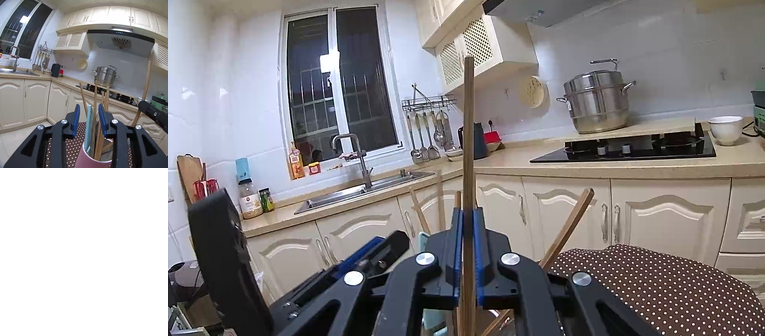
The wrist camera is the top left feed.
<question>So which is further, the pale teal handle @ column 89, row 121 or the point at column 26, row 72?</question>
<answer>Probably the point at column 26, row 72.</answer>
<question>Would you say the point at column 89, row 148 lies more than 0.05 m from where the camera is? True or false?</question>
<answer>true</answer>
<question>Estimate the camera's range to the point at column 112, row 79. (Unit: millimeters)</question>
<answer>The point at column 112, row 79 sits about 950 mm away.</answer>
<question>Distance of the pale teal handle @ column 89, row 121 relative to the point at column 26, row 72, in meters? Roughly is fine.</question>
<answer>It comes to 1.27 m.</answer>
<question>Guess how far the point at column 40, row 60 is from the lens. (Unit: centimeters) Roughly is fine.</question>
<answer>About 136 cm from the camera.</answer>
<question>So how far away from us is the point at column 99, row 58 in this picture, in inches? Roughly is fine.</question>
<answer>It's roughly 53 in from the lens.</answer>
